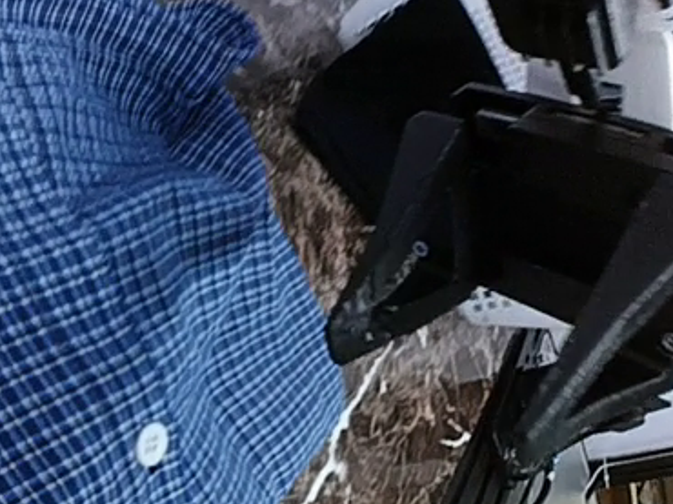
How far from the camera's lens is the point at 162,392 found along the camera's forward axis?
0.170 m

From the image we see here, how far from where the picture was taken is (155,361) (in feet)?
0.562

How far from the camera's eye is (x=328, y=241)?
377 millimetres

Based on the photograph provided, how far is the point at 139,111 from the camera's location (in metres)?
0.234

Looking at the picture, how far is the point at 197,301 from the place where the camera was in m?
0.206

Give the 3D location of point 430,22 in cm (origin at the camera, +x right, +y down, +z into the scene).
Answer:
(6.6, -15.6, 40.6)

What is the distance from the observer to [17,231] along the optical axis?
0.148m

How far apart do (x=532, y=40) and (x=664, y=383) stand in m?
0.101

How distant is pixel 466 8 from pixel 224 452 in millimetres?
325

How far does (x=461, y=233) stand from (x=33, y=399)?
0.138 metres

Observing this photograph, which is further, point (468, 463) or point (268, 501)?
point (468, 463)

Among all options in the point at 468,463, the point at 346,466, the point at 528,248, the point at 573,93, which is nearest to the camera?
the point at 573,93

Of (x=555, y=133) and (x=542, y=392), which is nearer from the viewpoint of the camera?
(x=542, y=392)

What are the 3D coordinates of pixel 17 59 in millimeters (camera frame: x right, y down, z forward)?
(-97, -62, 170)

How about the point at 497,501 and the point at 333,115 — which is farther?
the point at 497,501

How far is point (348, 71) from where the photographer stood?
438 millimetres

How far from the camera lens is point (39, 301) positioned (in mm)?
144

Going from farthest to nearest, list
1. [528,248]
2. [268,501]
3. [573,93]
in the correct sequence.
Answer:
[268,501]
[528,248]
[573,93]

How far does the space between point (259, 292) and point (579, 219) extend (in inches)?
5.25

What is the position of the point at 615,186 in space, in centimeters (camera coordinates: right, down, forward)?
(7.8, -1.9, 16.3)

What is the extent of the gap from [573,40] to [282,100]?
0.261 metres

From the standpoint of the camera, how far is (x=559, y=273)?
0.196 metres
